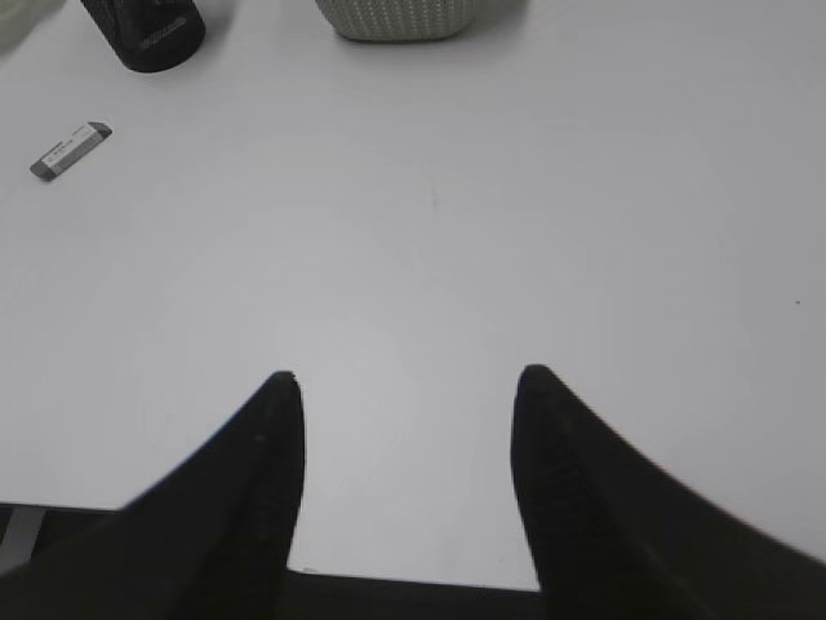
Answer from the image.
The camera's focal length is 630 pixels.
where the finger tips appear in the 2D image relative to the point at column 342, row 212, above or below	below
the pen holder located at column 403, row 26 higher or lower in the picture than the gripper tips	higher
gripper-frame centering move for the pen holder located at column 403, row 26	right by 0.3 centimeters and up by 5.2 centimeters
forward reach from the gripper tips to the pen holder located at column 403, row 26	42.7 centimeters
